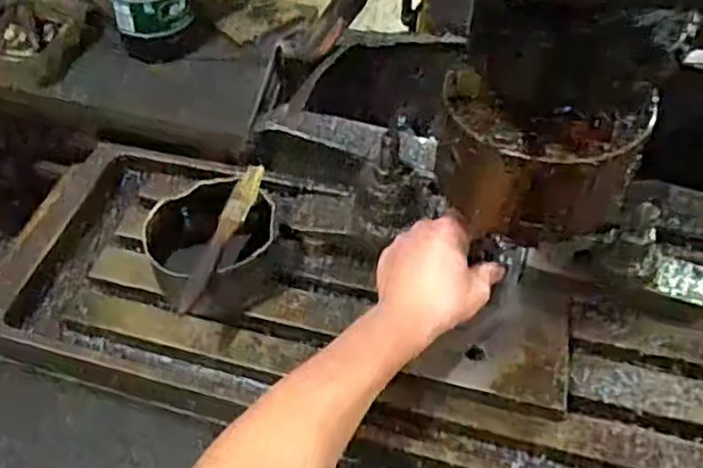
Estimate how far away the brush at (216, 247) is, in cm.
55.4
